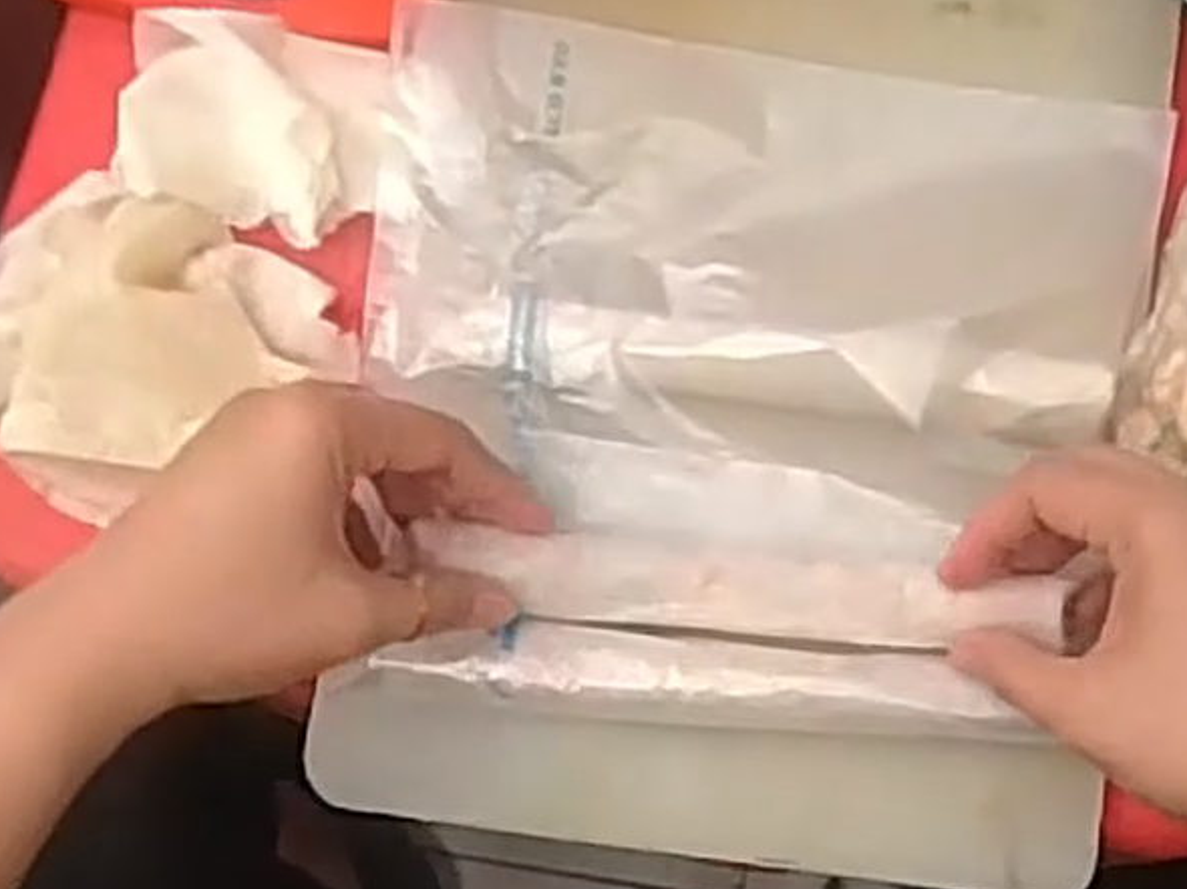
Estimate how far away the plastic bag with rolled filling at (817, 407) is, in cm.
51.4
